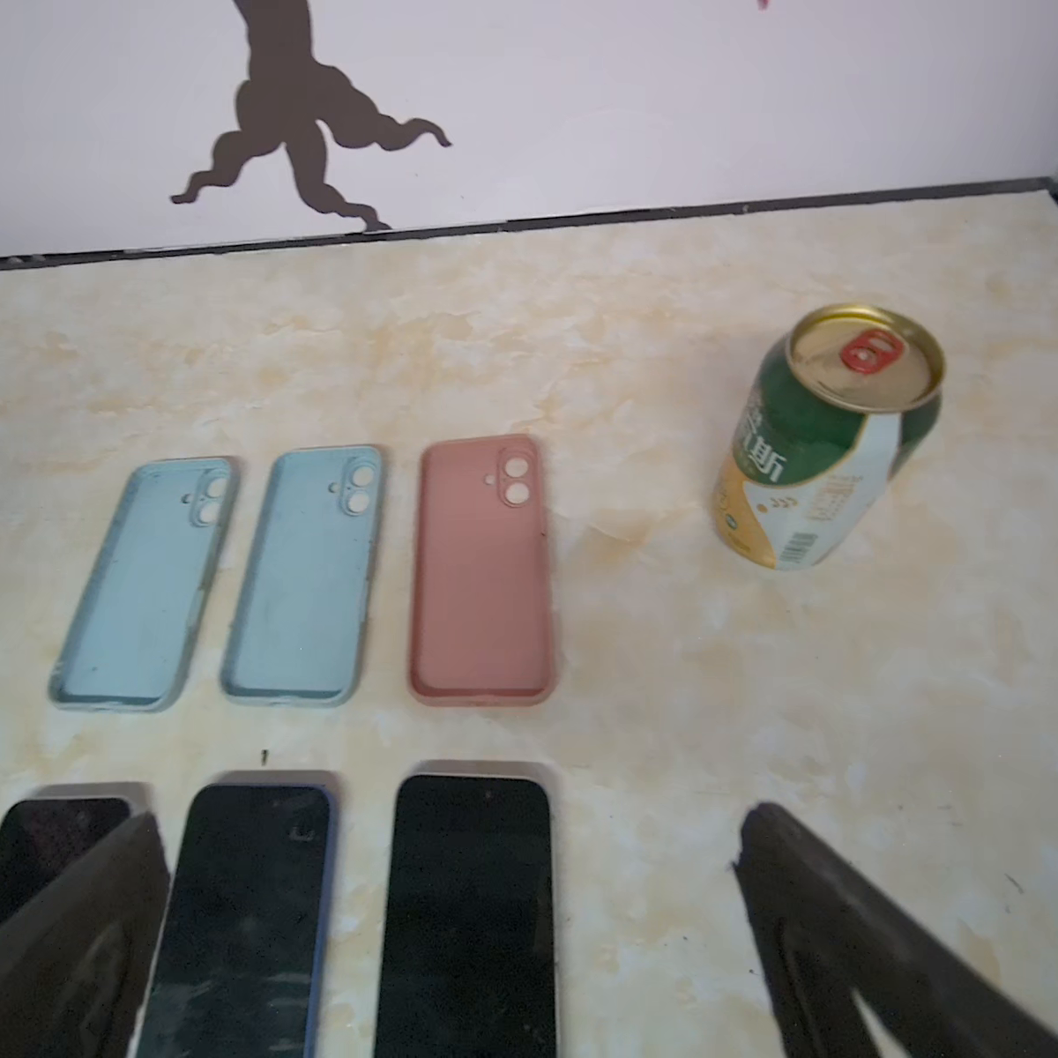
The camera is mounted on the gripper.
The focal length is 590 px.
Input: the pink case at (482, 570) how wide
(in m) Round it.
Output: 0.08m
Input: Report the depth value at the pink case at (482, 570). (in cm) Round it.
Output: 33cm
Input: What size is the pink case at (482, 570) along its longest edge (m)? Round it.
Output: 0.15m
